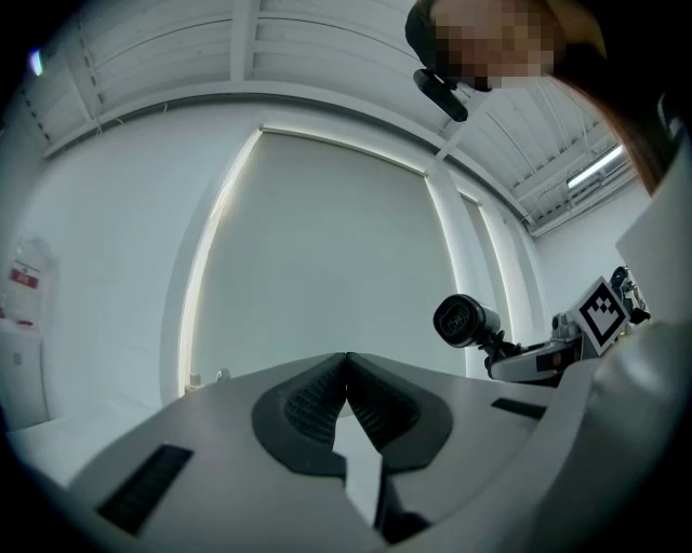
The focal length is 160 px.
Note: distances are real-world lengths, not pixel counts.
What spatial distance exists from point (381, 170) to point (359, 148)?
0.961 feet

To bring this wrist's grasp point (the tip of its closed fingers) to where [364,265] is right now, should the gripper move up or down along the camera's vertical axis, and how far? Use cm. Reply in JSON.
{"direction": "up", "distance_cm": 11.2}

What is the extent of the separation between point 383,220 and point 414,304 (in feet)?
1.927

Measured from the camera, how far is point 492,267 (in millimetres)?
1535

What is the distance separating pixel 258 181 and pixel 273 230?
1.267 ft

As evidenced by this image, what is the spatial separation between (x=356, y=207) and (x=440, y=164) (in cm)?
127.5

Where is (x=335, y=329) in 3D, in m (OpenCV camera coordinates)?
(-0.049, 0.256, 0.742)

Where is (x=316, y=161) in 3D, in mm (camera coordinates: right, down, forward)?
(-224, -857, 1067)

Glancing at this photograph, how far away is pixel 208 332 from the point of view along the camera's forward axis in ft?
1.834

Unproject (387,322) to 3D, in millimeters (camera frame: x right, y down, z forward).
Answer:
(222, 252, 841)

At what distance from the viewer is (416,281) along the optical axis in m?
1.000

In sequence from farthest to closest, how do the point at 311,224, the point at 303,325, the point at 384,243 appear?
the point at 384,243 → the point at 311,224 → the point at 303,325

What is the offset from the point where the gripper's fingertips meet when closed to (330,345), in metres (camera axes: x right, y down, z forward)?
(-0.080, 0.266, 0.602)

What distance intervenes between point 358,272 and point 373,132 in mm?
1327

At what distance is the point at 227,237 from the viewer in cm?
70.9

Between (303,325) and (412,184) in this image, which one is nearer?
(303,325)

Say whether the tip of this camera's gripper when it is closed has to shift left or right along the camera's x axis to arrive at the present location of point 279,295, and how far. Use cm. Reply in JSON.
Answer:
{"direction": "left", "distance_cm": 31.2}

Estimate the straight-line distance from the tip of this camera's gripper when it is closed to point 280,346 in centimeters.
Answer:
65.6

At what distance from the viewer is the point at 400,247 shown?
104.4 centimetres

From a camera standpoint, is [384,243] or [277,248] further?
[384,243]

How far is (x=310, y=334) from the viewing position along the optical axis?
0.700m

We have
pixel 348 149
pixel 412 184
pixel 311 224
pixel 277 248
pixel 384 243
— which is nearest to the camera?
pixel 277 248

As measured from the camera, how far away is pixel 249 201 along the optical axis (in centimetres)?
80.4

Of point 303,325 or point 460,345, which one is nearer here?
point 460,345

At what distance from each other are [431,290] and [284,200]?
1093 mm

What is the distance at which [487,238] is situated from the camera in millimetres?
1691

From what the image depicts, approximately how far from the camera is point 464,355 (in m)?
0.963
